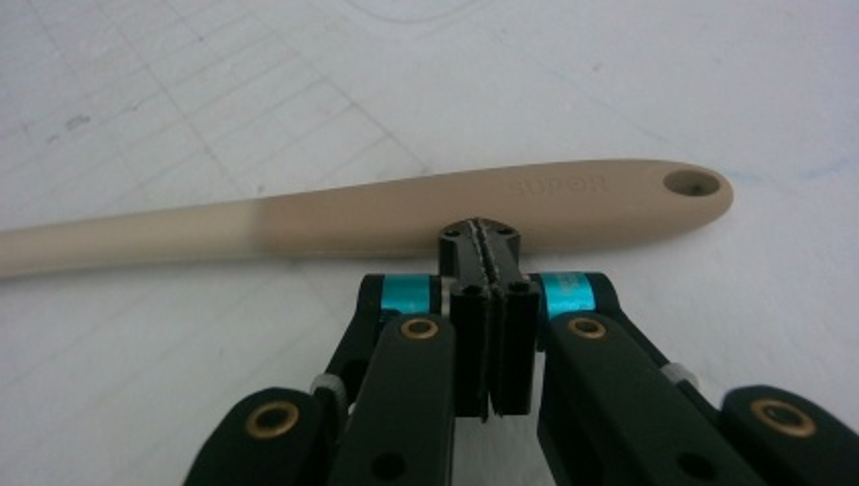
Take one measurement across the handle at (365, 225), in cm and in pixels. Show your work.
Real span ≈ 1.6 cm
Opposite edges: (364, 187), (367, 256)
Span in the image = sqrt((367 - 364)^2 + (256 - 187)^2) = 69 px
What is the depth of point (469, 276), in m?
0.075
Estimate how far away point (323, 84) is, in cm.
15.5
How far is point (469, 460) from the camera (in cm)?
9.1
